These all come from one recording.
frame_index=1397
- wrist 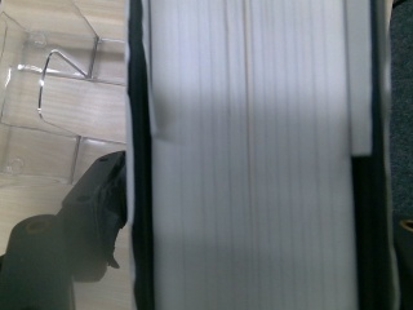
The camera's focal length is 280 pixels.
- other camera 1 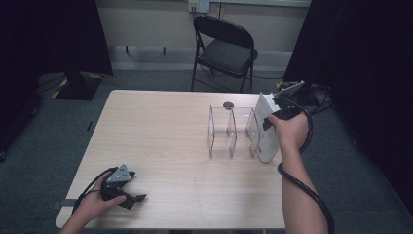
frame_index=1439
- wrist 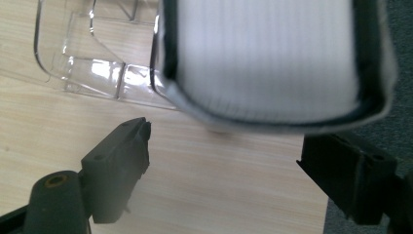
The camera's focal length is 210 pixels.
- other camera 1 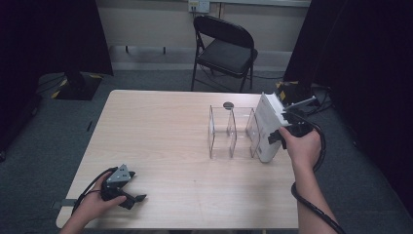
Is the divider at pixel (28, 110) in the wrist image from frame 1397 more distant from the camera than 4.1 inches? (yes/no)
yes
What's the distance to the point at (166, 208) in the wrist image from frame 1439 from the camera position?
approx. 9.7 inches
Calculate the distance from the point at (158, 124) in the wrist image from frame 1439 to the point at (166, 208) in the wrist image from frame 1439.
approx. 3.9 inches
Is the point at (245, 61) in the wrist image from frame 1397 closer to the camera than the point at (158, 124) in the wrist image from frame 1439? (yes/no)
yes
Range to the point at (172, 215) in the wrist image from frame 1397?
approx. 2.5 inches
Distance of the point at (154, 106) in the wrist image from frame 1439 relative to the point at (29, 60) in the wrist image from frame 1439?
approx. 7.0 inches
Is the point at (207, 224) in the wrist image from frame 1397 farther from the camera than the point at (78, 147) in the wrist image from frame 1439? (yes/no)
no
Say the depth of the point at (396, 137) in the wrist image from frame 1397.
approx. 37.2 inches
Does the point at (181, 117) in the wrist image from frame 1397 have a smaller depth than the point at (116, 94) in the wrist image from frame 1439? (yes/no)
yes
